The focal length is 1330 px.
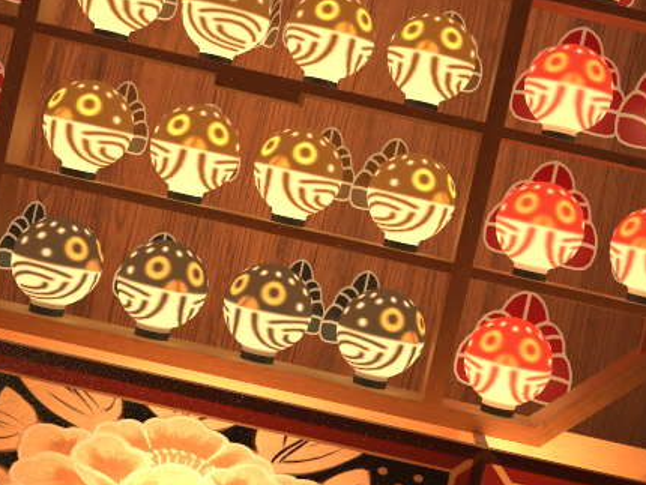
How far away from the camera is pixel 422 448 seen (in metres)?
1.91

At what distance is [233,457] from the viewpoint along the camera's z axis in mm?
1924

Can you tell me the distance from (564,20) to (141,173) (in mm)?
897

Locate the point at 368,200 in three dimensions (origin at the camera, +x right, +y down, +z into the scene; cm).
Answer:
(7, -7, 206)

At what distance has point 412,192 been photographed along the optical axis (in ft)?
6.59

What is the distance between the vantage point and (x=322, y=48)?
2016mm

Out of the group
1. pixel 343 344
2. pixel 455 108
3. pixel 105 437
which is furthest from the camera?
pixel 455 108

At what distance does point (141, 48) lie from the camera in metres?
2.04

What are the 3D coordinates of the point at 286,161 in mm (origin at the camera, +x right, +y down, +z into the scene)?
(-55, -124, 2022)

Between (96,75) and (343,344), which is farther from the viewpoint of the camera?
(96,75)

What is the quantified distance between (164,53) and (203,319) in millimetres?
779

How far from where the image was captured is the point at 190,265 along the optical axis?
2.06 metres

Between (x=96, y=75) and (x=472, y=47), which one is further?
(x=96, y=75)

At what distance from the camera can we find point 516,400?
6.71 feet

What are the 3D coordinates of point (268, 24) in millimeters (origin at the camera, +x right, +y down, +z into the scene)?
(-85, -342, 2083)

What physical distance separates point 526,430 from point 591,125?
0.48m

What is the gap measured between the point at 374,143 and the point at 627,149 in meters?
0.51

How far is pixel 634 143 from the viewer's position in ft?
6.91

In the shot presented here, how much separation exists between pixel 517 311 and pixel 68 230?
0.72m

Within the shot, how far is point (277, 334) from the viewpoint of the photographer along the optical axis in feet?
6.70

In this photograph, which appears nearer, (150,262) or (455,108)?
(150,262)

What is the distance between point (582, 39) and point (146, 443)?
36.7 inches

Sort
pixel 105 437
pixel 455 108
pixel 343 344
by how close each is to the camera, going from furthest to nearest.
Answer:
pixel 455 108, pixel 343 344, pixel 105 437
